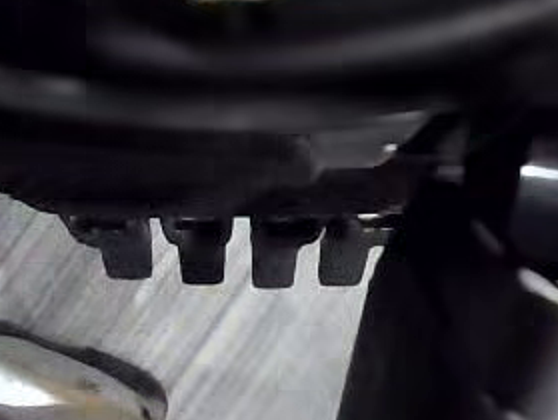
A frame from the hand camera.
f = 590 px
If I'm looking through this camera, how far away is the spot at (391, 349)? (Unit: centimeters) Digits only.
5.9

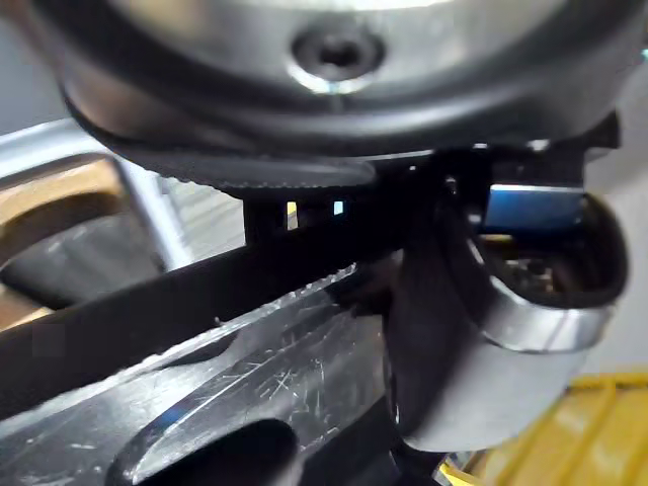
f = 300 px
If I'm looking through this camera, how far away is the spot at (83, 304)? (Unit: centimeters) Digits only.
7.1

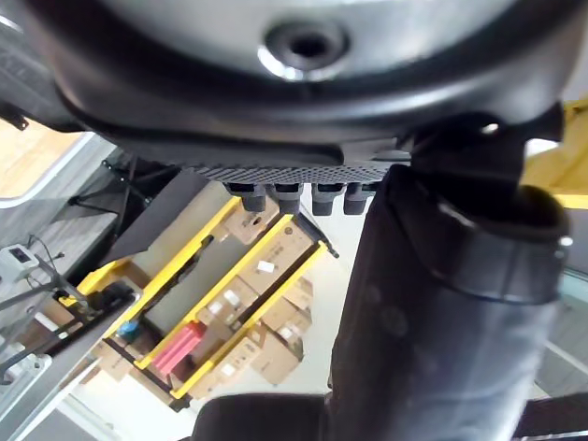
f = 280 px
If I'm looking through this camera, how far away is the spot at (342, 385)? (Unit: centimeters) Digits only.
6.7

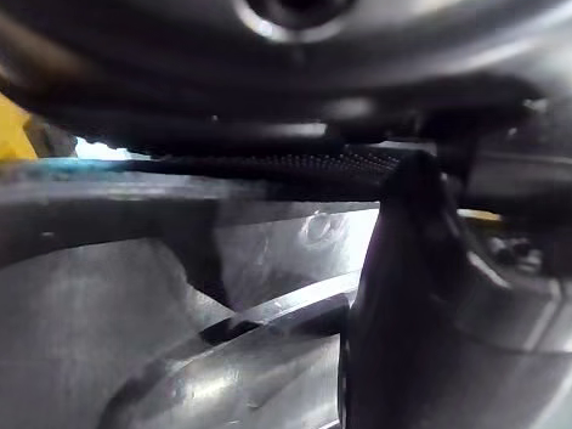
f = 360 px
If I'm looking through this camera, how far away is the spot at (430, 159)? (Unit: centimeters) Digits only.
6.1

